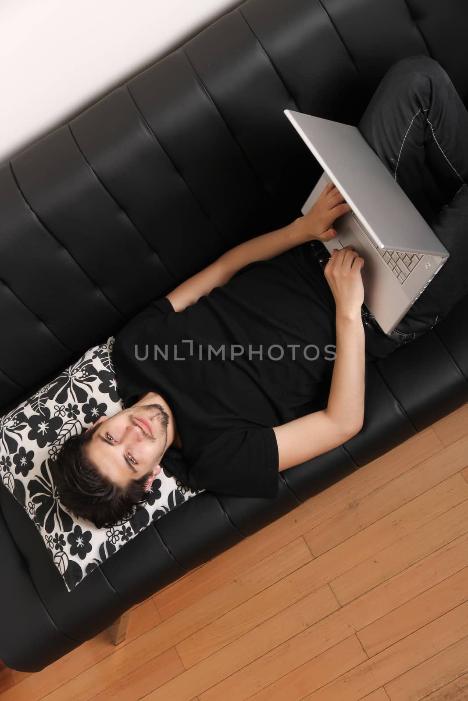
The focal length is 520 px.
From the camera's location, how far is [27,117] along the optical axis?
141 cm

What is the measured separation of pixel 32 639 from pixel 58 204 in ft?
3.70

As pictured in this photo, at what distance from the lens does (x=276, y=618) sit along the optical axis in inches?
65.4

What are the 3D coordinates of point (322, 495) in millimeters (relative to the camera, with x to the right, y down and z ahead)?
(293, 481, 1719)

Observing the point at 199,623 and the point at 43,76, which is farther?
the point at 199,623

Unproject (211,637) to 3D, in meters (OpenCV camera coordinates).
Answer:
(-0.07, 0.93, 1.69)

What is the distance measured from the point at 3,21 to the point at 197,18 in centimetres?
49

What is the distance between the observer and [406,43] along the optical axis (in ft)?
4.29

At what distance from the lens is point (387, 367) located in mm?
1387

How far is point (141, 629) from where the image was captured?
68.3 inches

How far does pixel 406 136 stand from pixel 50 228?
0.91 m

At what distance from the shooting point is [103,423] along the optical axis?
4.09ft

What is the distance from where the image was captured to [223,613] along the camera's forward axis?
1697 mm

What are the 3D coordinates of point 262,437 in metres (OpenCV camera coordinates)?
(0.07, 0.21, 1.25)

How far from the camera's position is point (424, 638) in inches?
61.2

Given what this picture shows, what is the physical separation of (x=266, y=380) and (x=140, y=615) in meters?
1.01

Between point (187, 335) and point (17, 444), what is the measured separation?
1.77 feet

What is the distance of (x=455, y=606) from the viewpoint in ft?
5.13

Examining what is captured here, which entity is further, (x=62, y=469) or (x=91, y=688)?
(x=91, y=688)

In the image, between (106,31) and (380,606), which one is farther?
(380,606)

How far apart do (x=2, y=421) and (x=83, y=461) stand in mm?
358
